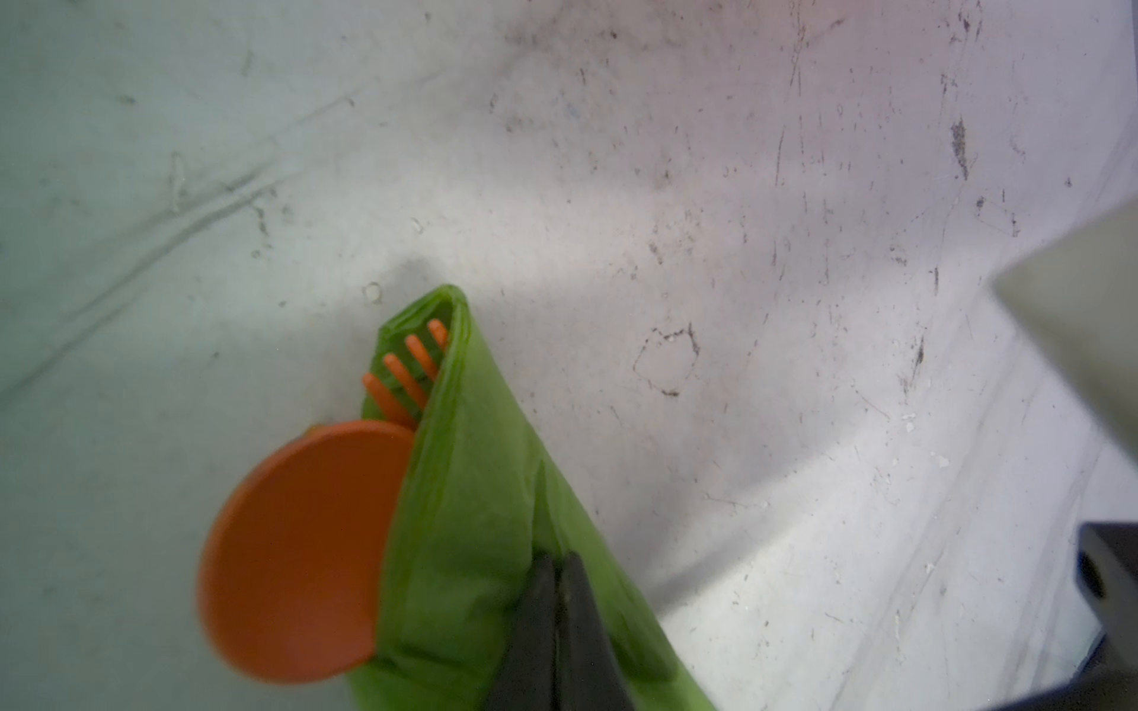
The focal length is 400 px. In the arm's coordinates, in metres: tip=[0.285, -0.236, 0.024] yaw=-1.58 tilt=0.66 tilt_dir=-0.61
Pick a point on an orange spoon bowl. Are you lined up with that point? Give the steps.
Orange spoon bowl: pixel (314, 618)
Spot straight below the gripper: (538, 563)
Offset right in the image ≈ -0.049 m
Offset up in the image ≈ 0.005 m (measured parallel to the ground, though from here the point appears below the landing spot)
Image right, in the arm's axes = (cos(yaw), sin(yaw)) = (cos(-1.58), sin(-1.58)) = (-0.009, -1.000)
Image up, in the arm's axes = (-sin(yaw), cos(yaw)) = (1.000, -0.009)
Move = offset right × image right + offset up × image up = -0.049 × (-0.009, -1.000) + 0.005 × (1.000, -0.009) = (0.005, 0.049) m
Target = tip + move = (0.285, -0.236) + (0.005, 0.049) = (0.290, -0.187) m
Distance to move = √(0.005² + 0.049²) = 0.049 m
Lined up (within 0.02 m)? 0.049 ≥ 0.02, so no
